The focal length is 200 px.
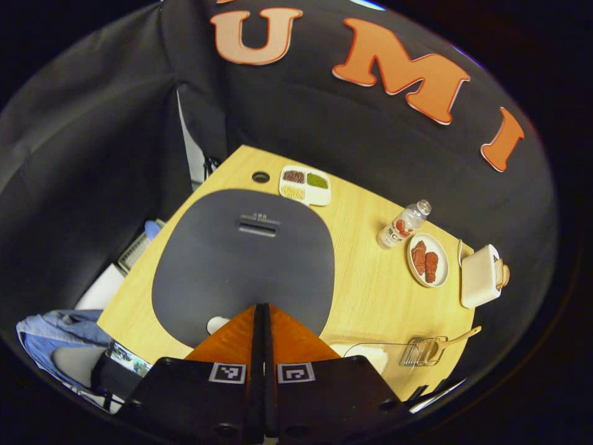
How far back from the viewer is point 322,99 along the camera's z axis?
0.492 metres

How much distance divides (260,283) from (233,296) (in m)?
0.034

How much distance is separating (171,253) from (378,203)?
2.094 ft

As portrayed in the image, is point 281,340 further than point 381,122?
No

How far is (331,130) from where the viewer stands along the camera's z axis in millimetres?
578

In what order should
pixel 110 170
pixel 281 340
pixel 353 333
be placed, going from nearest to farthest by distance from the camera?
pixel 281 340
pixel 353 333
pixel 110 170

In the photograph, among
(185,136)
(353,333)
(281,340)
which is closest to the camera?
(281,340)

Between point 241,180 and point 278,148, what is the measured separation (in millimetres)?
267

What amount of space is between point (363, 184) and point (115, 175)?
3.126 ft

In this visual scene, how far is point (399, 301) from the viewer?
443 millimetres

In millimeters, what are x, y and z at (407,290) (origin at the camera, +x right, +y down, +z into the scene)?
(326, 211, 472)

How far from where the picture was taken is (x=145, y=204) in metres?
0.761

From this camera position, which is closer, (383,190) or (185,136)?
(383,190)

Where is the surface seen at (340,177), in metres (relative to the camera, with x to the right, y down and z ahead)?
(0.172, -0.190, 0.722)

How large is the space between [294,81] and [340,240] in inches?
21.58

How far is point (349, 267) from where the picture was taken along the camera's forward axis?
46.2 cm

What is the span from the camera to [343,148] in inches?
24.26

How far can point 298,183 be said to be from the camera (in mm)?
565

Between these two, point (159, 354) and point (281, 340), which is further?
point (159, 354)

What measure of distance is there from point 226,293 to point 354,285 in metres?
0.340

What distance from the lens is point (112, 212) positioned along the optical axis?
0.548 metres

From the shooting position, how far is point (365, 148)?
1.922 feet

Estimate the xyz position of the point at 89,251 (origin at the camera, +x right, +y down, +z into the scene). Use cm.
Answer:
(-80.7, 13.7, 45.1)
